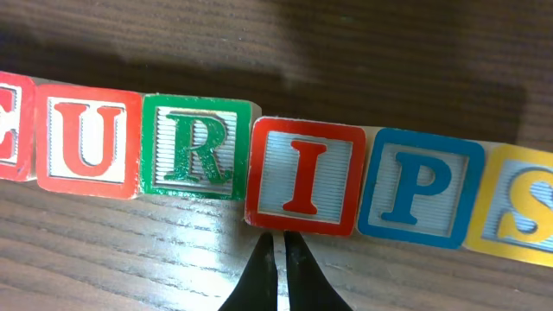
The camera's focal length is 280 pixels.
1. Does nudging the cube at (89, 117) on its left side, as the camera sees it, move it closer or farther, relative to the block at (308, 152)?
Closer
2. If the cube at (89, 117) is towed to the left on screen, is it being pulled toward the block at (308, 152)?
No
